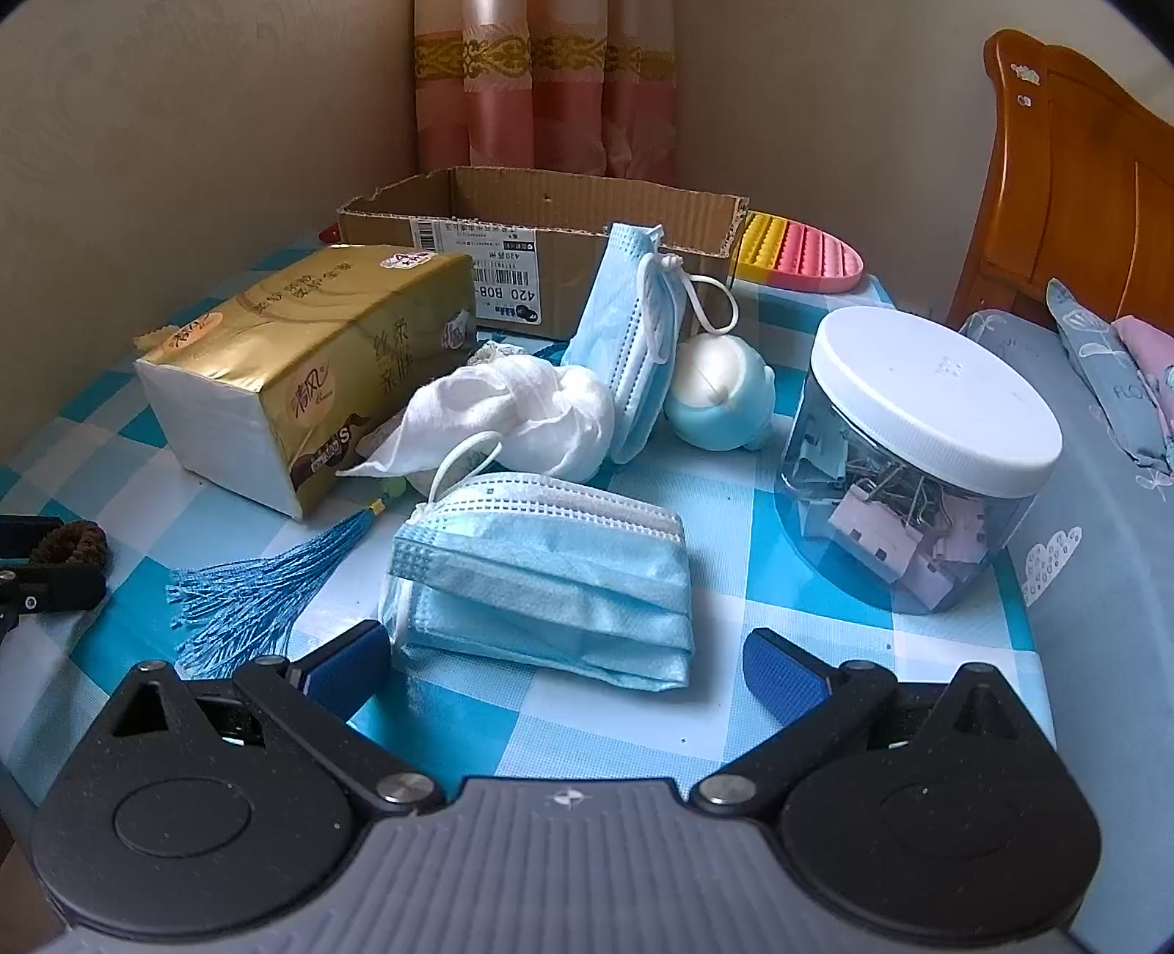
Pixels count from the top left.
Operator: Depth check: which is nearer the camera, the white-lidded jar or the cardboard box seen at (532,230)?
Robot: the white-lidded jar
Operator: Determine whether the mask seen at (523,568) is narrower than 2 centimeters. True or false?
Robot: false
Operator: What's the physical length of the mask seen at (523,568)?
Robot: 8.2 centimeters
